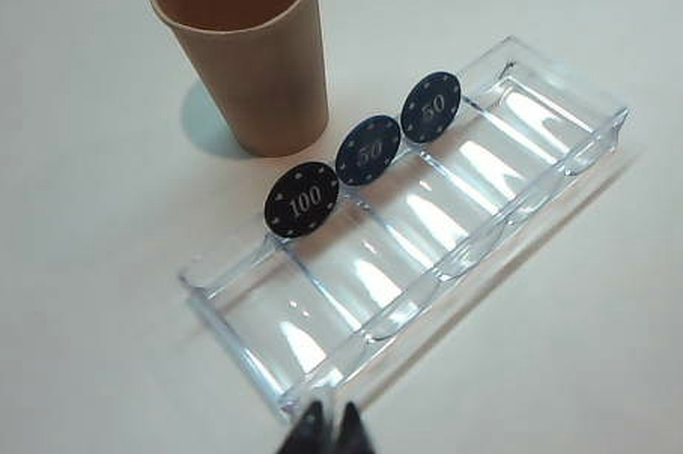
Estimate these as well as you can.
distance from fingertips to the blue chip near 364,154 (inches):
8.9
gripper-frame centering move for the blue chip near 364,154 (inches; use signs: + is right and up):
(-0.3, -2.9)
